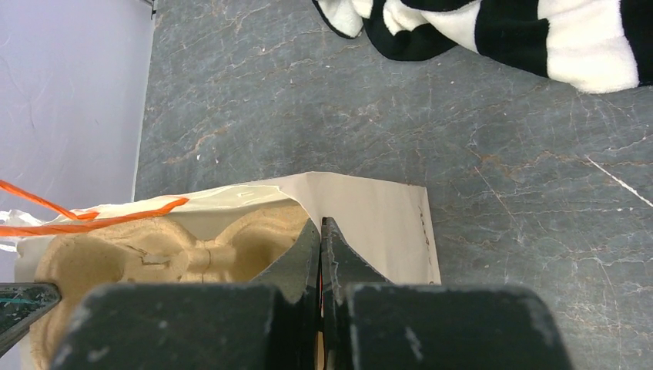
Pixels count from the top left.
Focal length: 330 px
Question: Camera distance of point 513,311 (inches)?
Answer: approx. 1.3 in

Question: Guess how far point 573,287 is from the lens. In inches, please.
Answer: approx. 11.2 in

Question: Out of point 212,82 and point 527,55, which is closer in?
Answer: point 527,55

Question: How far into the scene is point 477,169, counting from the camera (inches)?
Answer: approx. 13.0 in

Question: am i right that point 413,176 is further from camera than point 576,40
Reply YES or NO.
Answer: YES

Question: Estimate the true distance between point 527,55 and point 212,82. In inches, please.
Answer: approx. 17.7 in

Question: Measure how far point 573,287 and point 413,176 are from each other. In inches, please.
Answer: approx. 6.8 in

